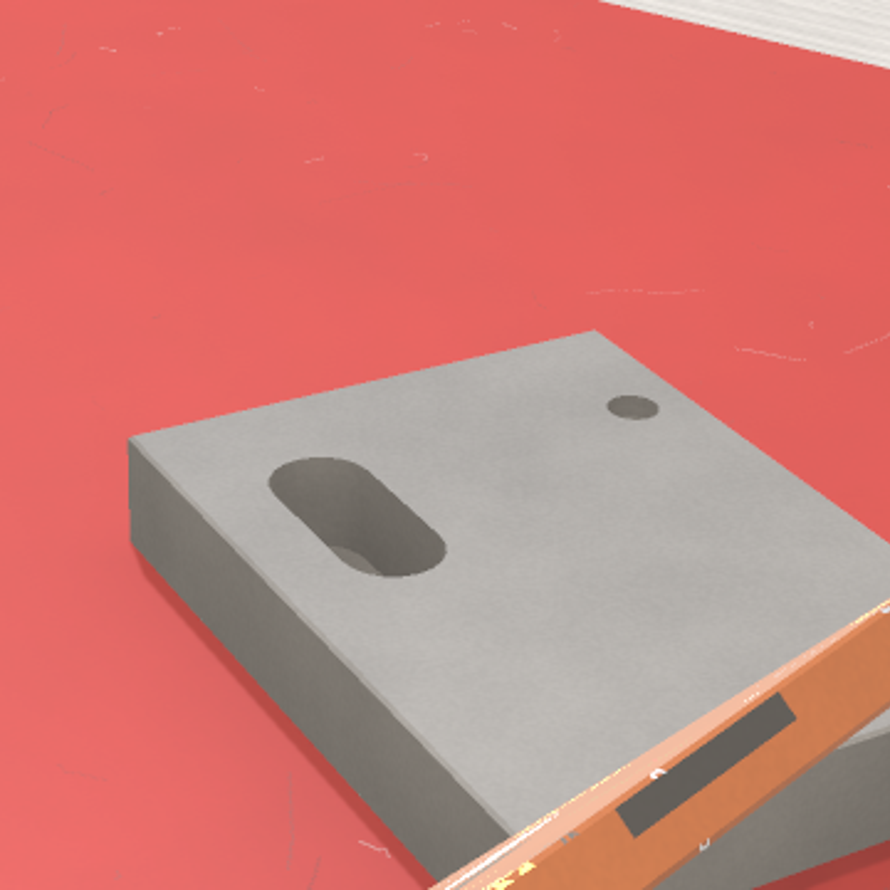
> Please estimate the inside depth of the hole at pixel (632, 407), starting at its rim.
~0.3 cm
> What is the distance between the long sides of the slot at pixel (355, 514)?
~1.4 cm
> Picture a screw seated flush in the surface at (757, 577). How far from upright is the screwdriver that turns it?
~0°
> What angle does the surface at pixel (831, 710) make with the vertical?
~50°
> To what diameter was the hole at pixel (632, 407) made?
~0.7 cm
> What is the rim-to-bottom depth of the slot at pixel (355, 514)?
~1.4 cm
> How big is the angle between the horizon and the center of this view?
~29°
